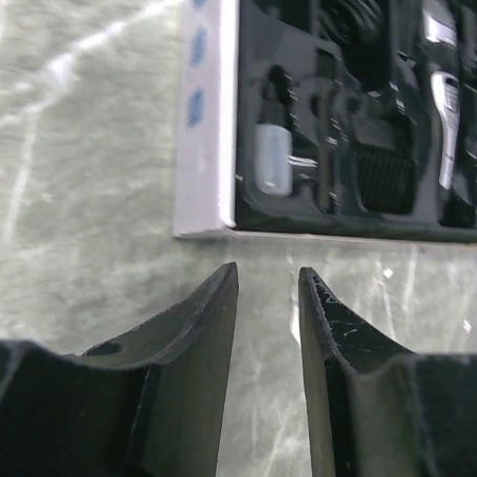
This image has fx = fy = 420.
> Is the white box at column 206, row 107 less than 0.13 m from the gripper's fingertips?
Yep.
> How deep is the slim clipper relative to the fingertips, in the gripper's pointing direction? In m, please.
Roughly 0.165 m.
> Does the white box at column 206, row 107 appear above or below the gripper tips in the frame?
Above.
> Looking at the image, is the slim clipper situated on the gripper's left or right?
Right.
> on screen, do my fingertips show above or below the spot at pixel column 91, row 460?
Above.
